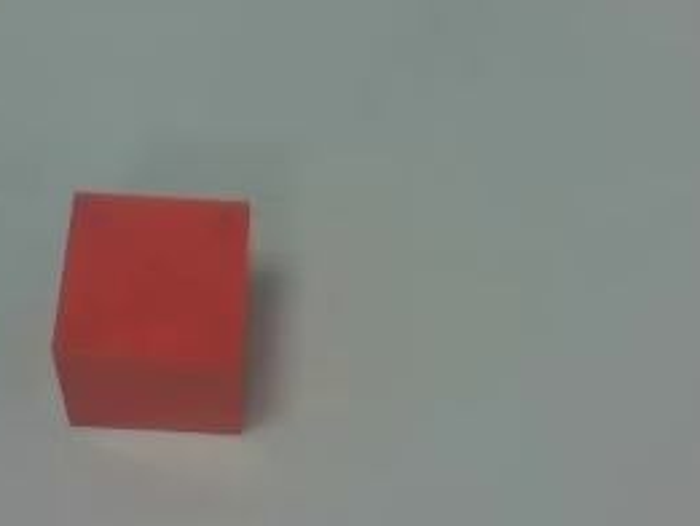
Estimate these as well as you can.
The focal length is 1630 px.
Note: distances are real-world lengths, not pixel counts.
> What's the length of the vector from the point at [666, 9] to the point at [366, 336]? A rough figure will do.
0.13 metres
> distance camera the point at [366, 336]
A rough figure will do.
0.40 metres
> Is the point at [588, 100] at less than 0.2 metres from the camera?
Nope
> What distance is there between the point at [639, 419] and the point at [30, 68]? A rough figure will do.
0.18 metres
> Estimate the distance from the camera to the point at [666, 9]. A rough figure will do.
0.45 metres
